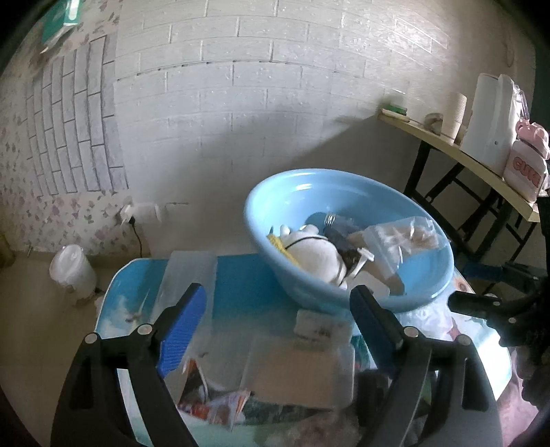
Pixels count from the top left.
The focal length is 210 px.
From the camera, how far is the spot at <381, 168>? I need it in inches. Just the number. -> 28
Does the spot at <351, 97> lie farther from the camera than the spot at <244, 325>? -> yep
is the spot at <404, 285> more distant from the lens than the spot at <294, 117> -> nope
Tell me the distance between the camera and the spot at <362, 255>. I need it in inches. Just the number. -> 8
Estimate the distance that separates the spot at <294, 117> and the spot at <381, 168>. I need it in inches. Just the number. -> 15
